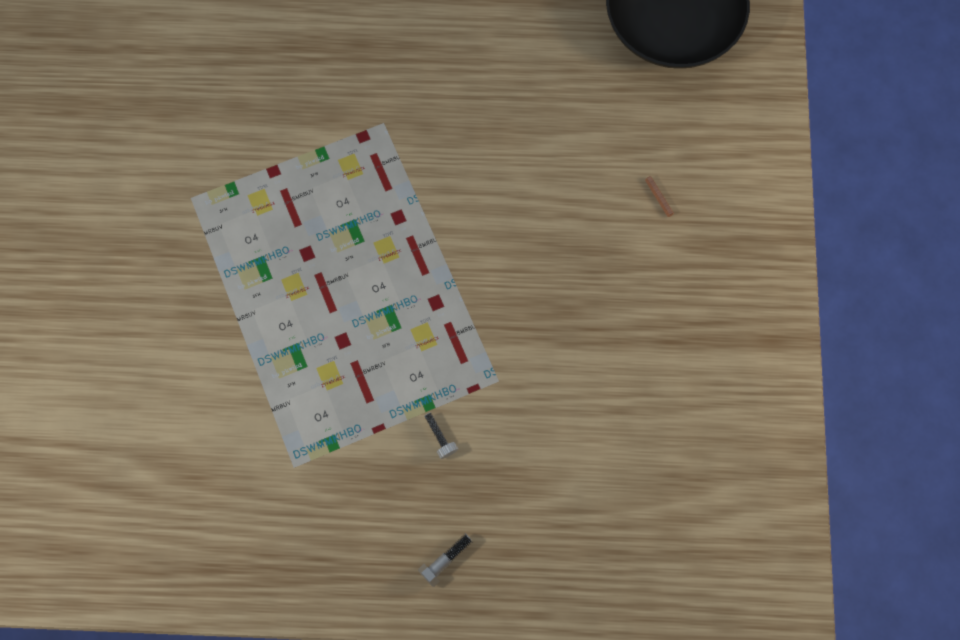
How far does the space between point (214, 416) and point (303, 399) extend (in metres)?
0.09

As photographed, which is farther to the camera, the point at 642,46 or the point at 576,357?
the point at 642,46

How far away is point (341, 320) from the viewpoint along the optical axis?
1.06 m

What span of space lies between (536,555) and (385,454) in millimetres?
169

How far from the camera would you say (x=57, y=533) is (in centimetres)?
100.1

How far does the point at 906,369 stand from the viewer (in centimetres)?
185.5

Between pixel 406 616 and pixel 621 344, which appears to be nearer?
pixel 406 616

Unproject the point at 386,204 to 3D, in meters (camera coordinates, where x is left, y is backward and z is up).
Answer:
(0.094, -1.091, 0.116)

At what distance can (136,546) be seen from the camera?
1.00 m

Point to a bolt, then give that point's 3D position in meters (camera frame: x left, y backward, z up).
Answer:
(441, 439), at (0.036, -1.012, -0.111)

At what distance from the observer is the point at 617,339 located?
1051 mm

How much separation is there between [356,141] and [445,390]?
0.28m

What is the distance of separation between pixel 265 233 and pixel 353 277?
0.10 meters

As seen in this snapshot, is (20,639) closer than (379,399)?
No

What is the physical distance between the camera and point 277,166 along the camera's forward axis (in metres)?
1.10

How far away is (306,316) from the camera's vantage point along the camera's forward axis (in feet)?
3.47

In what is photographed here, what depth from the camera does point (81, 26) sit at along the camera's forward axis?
1.15 m

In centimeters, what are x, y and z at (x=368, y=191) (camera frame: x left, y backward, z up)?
(11.3, -109.5, 13.0)
